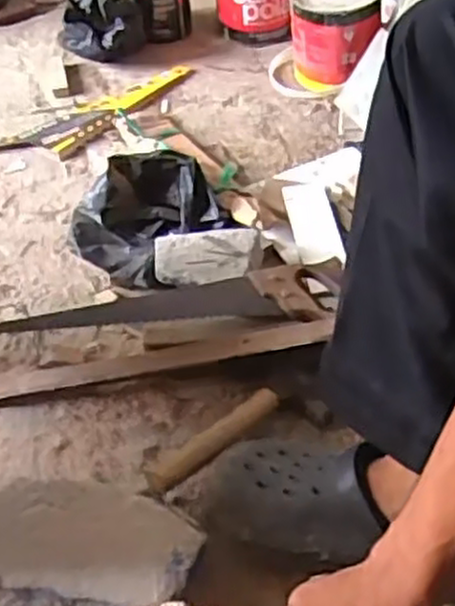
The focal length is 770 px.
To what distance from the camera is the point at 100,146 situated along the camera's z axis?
118.1 centimetres

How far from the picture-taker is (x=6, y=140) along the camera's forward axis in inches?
47.81

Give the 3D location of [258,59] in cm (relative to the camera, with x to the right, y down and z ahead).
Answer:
(5.5, -44.0, 135.5)

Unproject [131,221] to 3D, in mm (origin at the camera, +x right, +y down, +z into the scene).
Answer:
(-129, -113, 1056)

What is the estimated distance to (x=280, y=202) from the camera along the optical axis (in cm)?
106.6

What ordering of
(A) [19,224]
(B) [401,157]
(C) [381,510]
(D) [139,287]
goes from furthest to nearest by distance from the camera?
(A) [19,224], (D) [139,287], (C) [381,510], (B) [401,157]

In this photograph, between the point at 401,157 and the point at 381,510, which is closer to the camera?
the point at 401,157

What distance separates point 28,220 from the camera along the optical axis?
1102 mm

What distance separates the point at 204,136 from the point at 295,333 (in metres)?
0.452

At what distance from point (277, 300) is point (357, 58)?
0.541 meters

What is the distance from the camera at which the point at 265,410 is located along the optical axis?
32.97 inches

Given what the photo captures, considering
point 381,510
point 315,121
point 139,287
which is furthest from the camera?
point 315,121

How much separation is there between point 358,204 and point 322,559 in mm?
323

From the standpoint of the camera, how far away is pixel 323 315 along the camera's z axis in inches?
34.60

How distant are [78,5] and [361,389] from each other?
36.59 inches

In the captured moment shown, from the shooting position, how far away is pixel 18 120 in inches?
49.27

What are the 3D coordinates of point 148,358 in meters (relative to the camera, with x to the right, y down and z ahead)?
(-0.087, 0.061, 0.883)

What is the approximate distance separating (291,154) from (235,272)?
34.2cm

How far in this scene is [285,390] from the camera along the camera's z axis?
0.861m

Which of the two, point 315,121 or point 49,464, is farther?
point 315,121

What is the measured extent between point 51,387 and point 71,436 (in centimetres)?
5.8

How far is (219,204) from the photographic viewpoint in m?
1.043
